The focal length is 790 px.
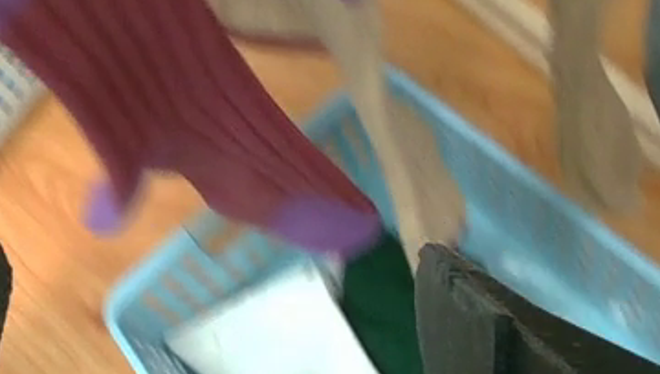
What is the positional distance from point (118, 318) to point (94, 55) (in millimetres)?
230

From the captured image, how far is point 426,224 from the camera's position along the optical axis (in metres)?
0.31

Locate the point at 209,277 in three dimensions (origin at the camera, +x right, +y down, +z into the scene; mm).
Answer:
(-70, 52, 451)

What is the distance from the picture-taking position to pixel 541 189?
1.261 ft

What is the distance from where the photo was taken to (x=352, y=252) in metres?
0.41

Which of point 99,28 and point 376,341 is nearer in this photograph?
point 99,28

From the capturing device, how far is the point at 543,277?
44.4cm

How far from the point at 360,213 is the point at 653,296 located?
0.438 feet

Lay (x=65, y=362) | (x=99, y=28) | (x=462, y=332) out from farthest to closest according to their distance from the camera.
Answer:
(x=65, y=362)
(x=99, y=28)
(x=462, y=332)

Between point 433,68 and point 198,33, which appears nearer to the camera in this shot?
point 198,33

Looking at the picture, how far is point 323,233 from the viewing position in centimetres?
37.6

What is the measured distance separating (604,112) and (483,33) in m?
0.27

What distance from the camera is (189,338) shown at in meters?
0.46

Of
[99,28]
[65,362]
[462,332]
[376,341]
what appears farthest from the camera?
[65,362]

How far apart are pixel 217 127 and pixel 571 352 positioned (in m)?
0.20

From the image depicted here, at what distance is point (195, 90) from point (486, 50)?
12.18 inches

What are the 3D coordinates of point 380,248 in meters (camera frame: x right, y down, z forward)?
(0.026, 0.032, 0.428)

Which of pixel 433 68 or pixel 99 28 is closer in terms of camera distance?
pixel 99 28

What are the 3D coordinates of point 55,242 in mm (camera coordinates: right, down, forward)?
(-196, 40, 546)

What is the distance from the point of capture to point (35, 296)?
1.738 feet

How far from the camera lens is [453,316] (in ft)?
0.42

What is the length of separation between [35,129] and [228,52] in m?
0.40

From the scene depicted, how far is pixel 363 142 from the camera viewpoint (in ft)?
1.50
